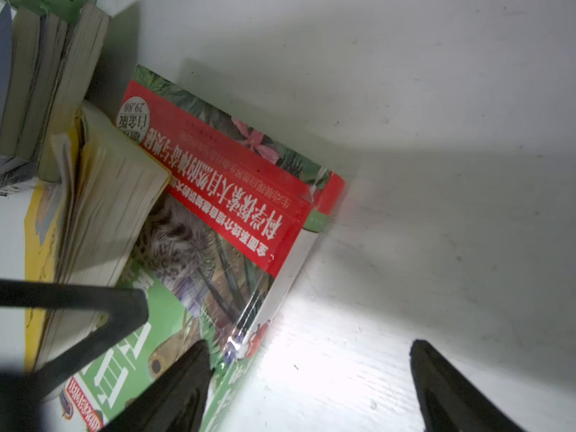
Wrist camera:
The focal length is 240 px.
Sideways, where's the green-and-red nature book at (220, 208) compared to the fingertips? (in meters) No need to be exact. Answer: left by 0.05
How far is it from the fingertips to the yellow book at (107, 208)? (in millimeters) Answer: 139
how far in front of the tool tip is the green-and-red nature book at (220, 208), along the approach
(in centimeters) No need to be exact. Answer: 7
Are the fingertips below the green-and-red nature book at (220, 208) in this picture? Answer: yes
